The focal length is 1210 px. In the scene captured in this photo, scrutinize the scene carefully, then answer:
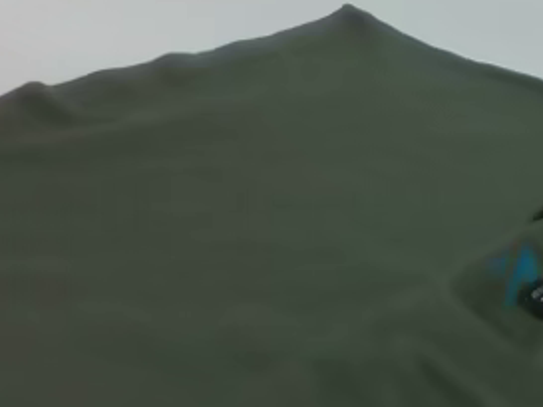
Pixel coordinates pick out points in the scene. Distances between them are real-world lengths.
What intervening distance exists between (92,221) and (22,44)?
0.185 m

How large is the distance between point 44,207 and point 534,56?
0.356 meters

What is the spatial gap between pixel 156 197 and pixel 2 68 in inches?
5.44

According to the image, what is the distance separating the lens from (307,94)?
0.612 metres

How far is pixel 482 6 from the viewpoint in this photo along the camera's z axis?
2.655ft

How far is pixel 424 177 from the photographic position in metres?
0.541

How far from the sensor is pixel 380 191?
0.525m

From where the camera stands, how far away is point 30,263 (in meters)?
0.439

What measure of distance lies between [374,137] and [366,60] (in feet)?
0.317

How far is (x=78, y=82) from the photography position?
1.912 ft

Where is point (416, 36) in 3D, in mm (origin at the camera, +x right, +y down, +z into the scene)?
(87, -99, 729)

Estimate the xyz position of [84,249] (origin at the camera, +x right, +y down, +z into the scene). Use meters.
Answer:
(-0.069, 0.017, 0.453)

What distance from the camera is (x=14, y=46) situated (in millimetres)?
622

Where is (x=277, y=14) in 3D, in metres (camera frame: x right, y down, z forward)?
(0.004, -0.112, 0.731)

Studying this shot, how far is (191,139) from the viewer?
0.548 metres

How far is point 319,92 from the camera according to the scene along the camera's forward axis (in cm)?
61.6

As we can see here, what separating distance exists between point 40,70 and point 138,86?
4.8 cm
